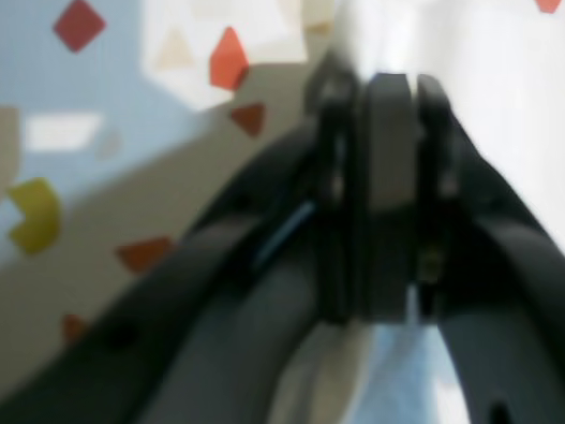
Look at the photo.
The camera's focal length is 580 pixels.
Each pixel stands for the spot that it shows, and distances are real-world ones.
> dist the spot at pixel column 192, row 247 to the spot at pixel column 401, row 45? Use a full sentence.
The Euclidean distance from the spot at pixel column 192, row 247 to the spot at pixel column 401, row 45 measures 0.065 metres.
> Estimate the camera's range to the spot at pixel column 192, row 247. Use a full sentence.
Seen from the camera, the spot at pixel column 192, row 247 lies at a depth of 0.081 metres.
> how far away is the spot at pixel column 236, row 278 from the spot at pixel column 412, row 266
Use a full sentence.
Measured point to point, the spot at pixel column 412, row 266 and the spot at pixel column 236, row 278 are 0.033 metres apart.
